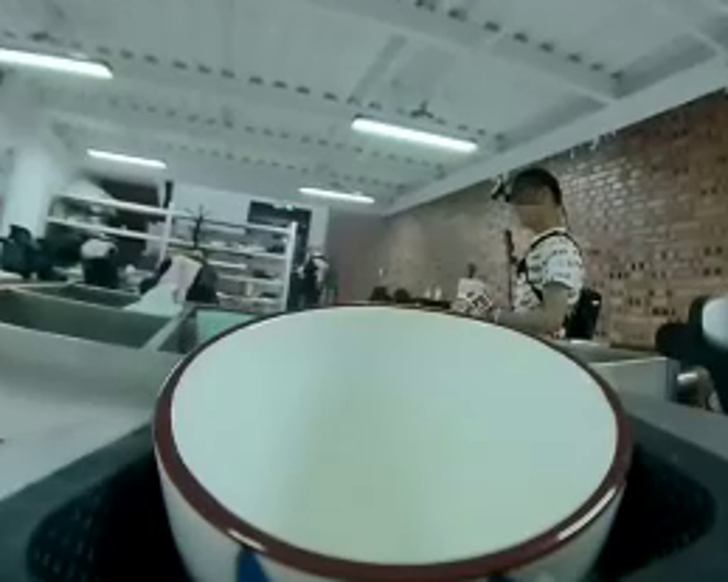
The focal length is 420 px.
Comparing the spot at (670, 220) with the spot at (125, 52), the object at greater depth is the spot at (125, 52).
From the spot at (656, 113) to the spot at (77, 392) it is 3.43 meters.
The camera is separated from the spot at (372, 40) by 2.79 meters.
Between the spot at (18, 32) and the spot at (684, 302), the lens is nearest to the spot at (684, 302).
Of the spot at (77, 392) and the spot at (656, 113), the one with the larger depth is the spot at (656, 113).
